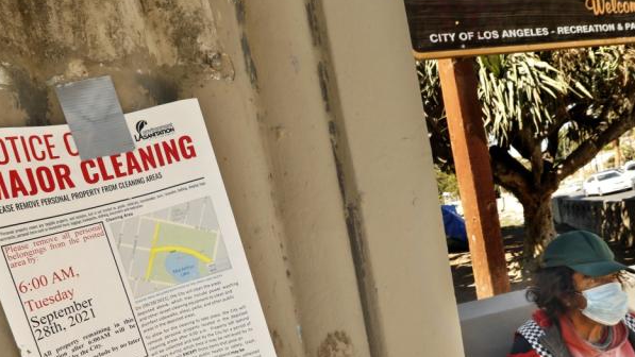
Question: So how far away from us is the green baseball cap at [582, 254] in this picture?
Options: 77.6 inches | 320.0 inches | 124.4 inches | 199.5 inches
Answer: 77.6 inches

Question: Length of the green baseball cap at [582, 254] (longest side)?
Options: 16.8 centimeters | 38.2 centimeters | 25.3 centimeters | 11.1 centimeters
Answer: 25.3 centimeters

